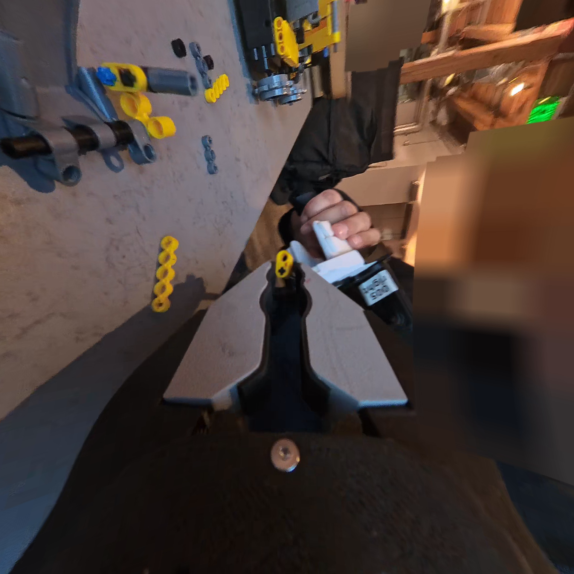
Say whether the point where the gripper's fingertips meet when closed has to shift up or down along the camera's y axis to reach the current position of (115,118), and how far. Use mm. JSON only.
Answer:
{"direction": "up", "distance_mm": 50}

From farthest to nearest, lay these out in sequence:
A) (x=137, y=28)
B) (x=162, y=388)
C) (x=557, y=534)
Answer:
(x=557, y=534) → (x=137, y=28) → (x=162, y=388)

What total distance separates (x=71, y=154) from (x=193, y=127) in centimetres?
9.9

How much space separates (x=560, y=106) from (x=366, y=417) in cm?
481.0

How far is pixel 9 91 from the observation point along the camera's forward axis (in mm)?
61

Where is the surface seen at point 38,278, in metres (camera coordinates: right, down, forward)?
(-0.079, -0.003, 0.077)

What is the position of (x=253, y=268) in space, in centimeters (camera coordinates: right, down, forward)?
(-25.4, -13.6, 181.7)

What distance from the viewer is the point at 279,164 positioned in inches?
12.87

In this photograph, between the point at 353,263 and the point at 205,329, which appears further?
the point at 353,263

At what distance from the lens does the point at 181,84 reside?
0.281ft

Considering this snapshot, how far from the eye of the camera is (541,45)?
8.295 ft

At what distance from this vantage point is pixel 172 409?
6.2 centimetres

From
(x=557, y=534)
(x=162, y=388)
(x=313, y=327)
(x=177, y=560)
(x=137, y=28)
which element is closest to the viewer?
(x=177, y=560)

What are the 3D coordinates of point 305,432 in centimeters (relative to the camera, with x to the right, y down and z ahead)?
(1.6, 12.8, 21.2)

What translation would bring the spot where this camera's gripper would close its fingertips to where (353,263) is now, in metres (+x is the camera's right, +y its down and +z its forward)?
(0.055, -0.004, 0.046)

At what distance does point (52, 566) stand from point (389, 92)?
1.529 meters

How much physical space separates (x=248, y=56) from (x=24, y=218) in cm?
25.9

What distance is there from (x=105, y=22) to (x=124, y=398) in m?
0.144

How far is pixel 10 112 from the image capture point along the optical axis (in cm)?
6.5

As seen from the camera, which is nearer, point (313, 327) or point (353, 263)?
point (313, 327)

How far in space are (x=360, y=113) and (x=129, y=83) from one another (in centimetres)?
121.6

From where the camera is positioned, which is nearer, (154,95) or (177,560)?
(177,560)

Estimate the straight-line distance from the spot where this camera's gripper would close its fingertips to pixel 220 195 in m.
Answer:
0.080

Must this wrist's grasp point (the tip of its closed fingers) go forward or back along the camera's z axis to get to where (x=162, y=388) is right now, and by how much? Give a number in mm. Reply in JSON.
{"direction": "back", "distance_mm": 86}

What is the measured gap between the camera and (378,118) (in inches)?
46.71

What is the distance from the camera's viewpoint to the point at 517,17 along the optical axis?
8.248 ft

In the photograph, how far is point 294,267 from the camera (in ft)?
0.467
